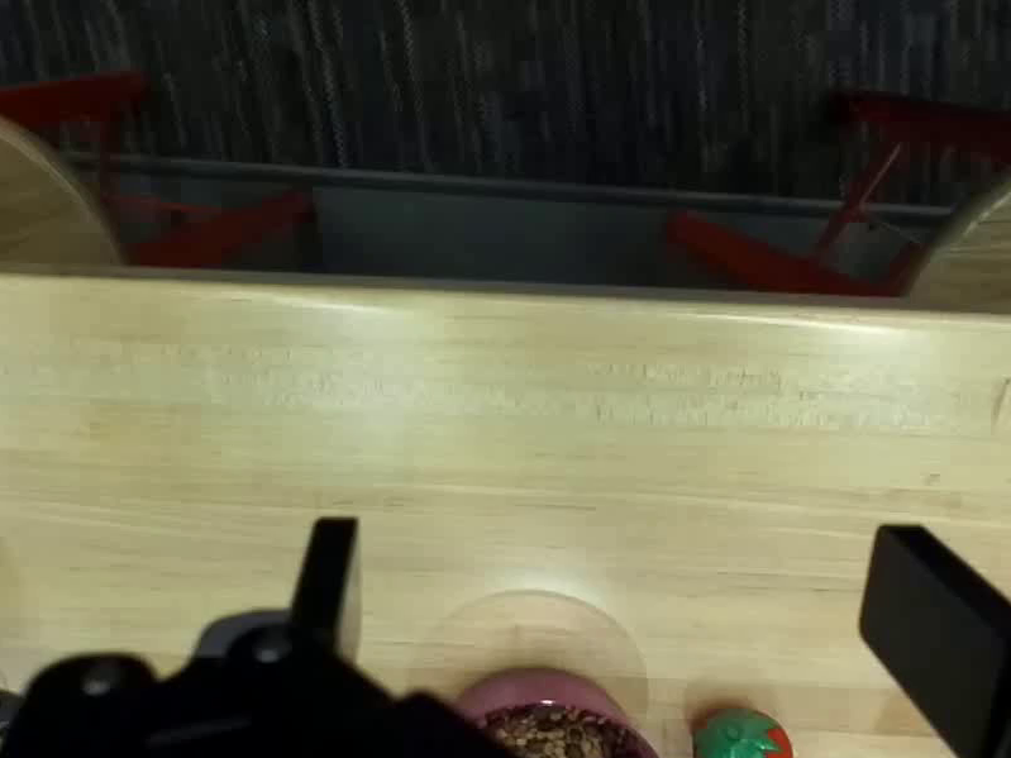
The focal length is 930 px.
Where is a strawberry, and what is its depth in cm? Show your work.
Pixel: (742, 740)
Opposite edges: (691, 739), (788, 739)
Span in pixels = 788 - 691 = 97 px
Real span ≈ 4.4 cm
Depth = focal length * real span / span in pixels = 930 * 4.4 / 97 = 42.2 cm
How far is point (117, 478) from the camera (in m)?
0.433
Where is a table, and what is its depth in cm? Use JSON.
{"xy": [446, 429], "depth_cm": 41.9}
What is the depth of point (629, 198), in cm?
128.1
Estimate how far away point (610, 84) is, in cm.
123.9
